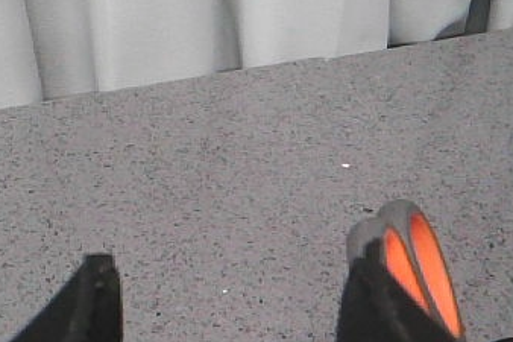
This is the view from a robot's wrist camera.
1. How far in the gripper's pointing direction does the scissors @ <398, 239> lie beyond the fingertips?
around 9.6cm
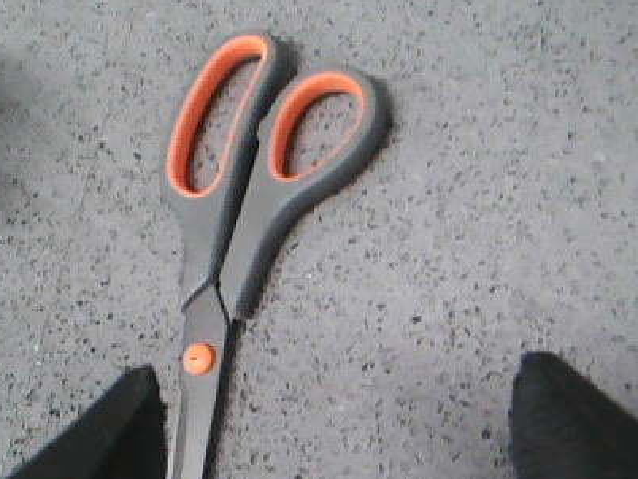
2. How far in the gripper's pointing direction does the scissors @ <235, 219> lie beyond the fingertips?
around 14.5cm
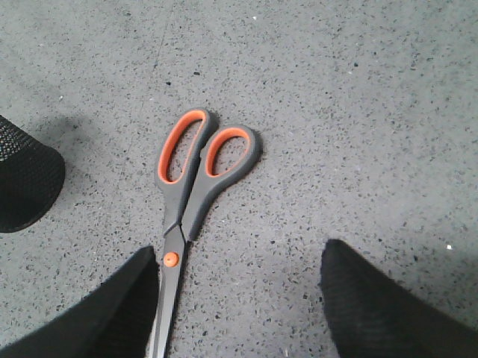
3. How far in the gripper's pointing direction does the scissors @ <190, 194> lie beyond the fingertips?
around 14.4cm
